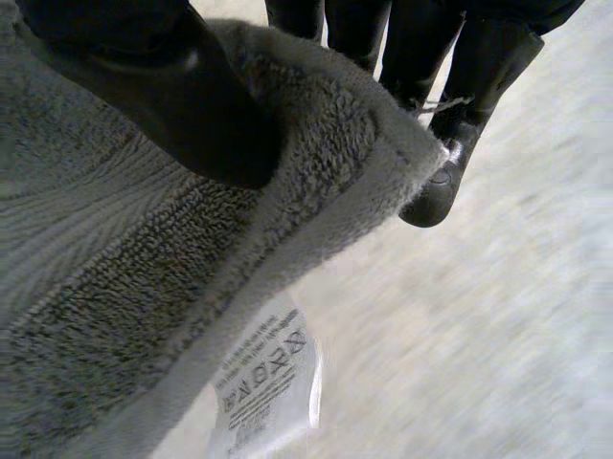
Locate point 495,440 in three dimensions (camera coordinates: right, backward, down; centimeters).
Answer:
(26.5, -51.4, 29.5)

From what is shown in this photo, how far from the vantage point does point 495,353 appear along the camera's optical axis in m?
0.533

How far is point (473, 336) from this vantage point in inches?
20.99

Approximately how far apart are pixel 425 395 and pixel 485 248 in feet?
0.749

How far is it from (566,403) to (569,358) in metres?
0.063

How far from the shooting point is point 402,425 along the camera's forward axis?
496mm

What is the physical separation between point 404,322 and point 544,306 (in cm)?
21.8

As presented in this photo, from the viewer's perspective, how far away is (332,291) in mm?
521

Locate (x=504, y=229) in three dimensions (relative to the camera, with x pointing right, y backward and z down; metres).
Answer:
(0.304, -0.568, 0.004)

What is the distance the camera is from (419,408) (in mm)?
505

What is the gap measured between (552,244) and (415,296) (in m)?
0.238

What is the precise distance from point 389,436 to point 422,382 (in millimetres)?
84

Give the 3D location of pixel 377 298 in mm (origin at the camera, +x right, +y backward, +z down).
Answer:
(104, -525, 101)

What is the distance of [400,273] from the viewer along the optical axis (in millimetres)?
534

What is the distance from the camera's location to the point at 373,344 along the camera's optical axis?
511mm

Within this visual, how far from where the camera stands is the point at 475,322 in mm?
537

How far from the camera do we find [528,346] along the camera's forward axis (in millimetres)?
541

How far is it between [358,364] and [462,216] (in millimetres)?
265
